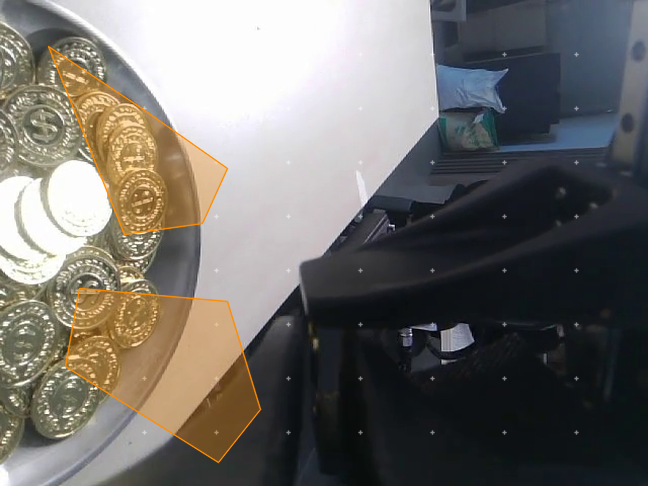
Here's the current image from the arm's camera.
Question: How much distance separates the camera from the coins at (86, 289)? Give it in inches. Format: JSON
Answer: {"result_in": 9.3}

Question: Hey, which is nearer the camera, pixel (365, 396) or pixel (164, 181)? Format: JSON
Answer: {"result": "pixel (365, 396)"}

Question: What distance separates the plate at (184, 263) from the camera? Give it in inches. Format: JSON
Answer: {"result_in": 11.5}

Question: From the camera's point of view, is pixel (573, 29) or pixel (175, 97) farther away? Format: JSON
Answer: {"result": "pixel (573, 29)"}

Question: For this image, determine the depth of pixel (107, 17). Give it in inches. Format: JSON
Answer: {"result_in": 10.0}

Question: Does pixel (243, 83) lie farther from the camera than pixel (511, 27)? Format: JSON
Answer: {"result": false}

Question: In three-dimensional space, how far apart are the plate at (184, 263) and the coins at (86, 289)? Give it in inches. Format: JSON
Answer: {"result_in": 2.5}

